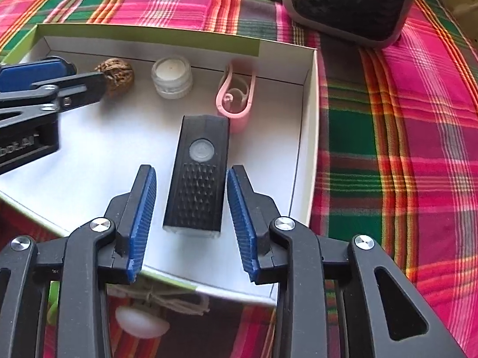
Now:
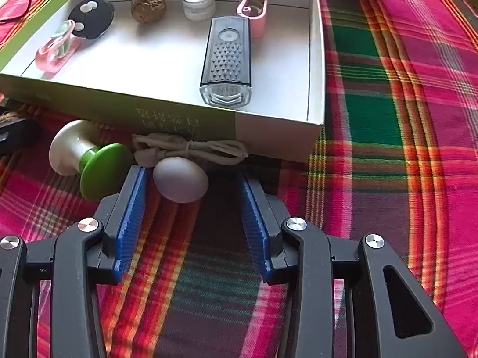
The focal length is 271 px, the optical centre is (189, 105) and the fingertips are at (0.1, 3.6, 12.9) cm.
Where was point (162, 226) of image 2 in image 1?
[126, 349]
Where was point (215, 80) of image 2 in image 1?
[180, 223]
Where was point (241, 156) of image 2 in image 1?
[202, 311]
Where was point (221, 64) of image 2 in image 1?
[189, 200]
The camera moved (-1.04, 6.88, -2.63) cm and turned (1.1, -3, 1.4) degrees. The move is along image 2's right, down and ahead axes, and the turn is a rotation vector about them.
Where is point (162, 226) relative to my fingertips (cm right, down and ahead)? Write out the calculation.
Match in image 1: (126, 349)
Lens distortion: too large to triangulate
Depth by eye ≈ 12.1 cm
Right of the camera ≈ -1.3 cm
Down from the camera ≈ 5.8 cm
Offset = (right, down, depth) - fingertips = (-1.3, 5.8, 12.1) - (0.1, 3.6, 12.9) = (-1.4, 2.2, -0.8) cm
Would closing now pinch that exact spot? no
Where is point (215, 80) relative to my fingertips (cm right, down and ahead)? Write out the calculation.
Match in image 1: (180, 223)
Lens distortion: small
With the camera's turn undone = (180, 223) rotated by (-1.1, 3, -1.4) degrees = (197, 229)
Disparity in y = 229 - 80 = 149 px
Pixels from centre = 229 - 105 = 124 px
Depth = (focal length · move down - pixels from centre · move ahead) / disparity = (271 · 6.88 - 124 · (-2.63)) / 149 = (1864.48 - (-326.12)) / 149 = 2190.6 / 149 = 14.7 cm
Right of the camera = (x - centre x) · depth / focal length = (215 - 189) · 14.7 / 271 = 1.4 cm
Down from the camera = (y - centre y) · depth / focal length = (80 - 105) · 14.7 / 271 = -1.4 cm
Offset = (right, down, depth) - fingertips = (1.4, -1.4, 14.7) - (0.1, 3.6, 12.9) = (1.3, -5.0, 1.8) cm
Would closing now pinch that exact spot? no
